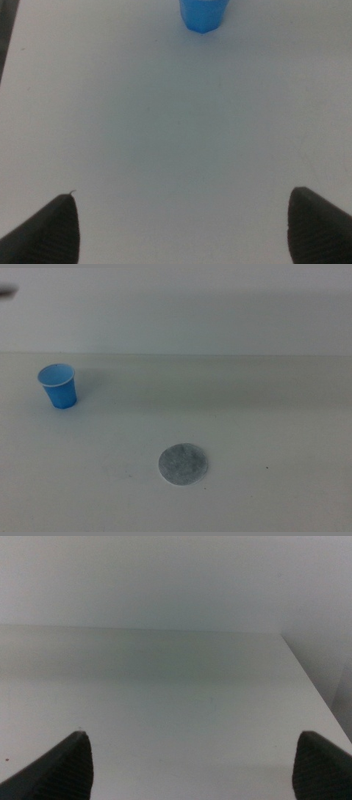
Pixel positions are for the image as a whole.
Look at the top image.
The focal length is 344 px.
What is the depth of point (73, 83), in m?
0.390
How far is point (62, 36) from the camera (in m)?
0.410
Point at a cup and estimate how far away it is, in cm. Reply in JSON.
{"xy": [204, 8], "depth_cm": 34.8}
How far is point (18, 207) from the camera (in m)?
0.347
